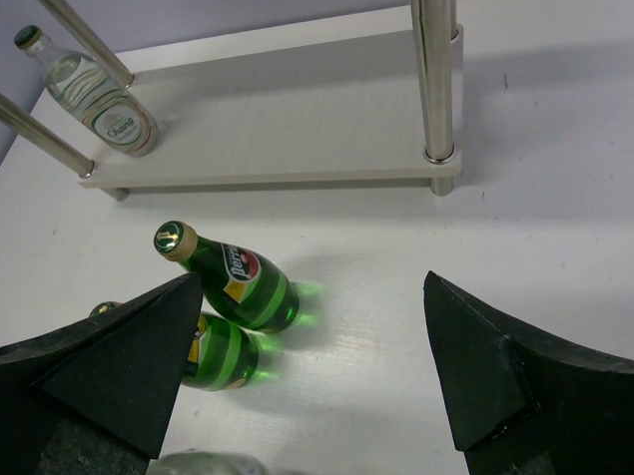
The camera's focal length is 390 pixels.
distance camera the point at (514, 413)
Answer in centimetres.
7.5
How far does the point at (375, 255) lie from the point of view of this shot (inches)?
16.5
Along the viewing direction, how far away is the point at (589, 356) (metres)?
0.071
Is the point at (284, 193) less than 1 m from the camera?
yes
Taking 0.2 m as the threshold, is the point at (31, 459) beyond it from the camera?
no
